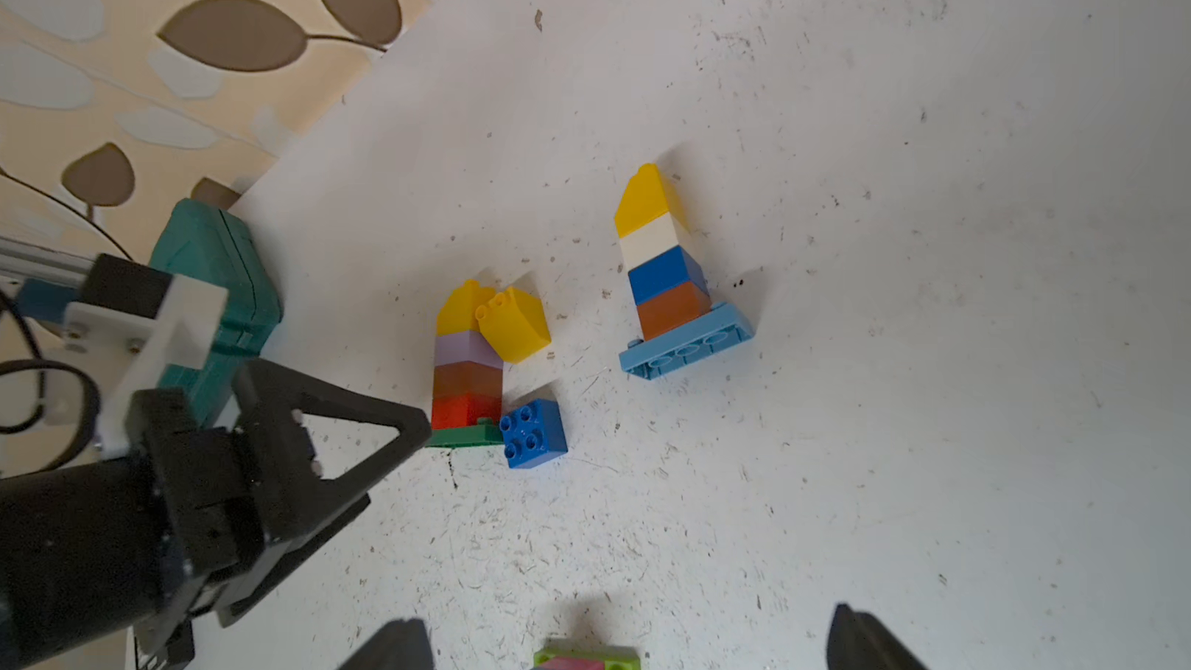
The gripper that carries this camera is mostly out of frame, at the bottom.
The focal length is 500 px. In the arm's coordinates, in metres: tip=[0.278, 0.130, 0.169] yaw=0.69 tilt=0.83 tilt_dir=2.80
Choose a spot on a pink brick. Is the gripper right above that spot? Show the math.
Pink brick: at (590, 668)
Going straight down, the gripper lands at: (792, 557)
Error right in the image ≈ -0.098 m
Error up in the image ≈ -0.055 m
Image right, in the arm's axes = (cos(yaw), sin(yaw)) = (cos(0.69), sin(0.69)) = (0.771, 0.637)
Image up, in the arm's axes = (-sin(yaw), cos(yaw)) = (-0.637, 0.771)
Move = error right * image right + error up * image up = -0.098 * (0.771, 0.637) + (-0.055) * (-0.637, 0.771) = (-0.041, -0.105) m
Target = tip + move = (0.278, 0.130) + (-0.041, -0.105) = (0.237, 0.025) m
Distance to move = sqrt((-0.041)^2 + (-0.105)^2) = 0.113 m
Lined up (within 0.02 m)? 0.113 >= 0.02, so no
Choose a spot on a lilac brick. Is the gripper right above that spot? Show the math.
Lilac brick: at (462, 346)
Going straight down, the gripper lands at: (792, 557)
Error right in the image ≈ -0.190 m
Error up in the image ≈ 0.111 m
Image right, in the arm's axes = (cos(yaw), sin(yaw)) = (cos(0.69), sin(0.69)) = (0.771, 0.637)
Image up, in the arm's axes = (-sin(yaw), cos(yaw)) = (-0.637, 0.771)
Move = error right * image right + error up * image up = -0.190 * (0.771, 0.637) + 0.111 * (-0.637, 0.771) = (-0.217, -0.035) m
Target = tip + move = (0.278, 0.130) + (-0.217, -0.035) = (0.061, 0.095) m
Distance to move = sqrt((-0.217)^2 + (-0.035)^2) = 0.220 m
Lined up (within 0.02 m)? 0.220 >= 0.02, so no
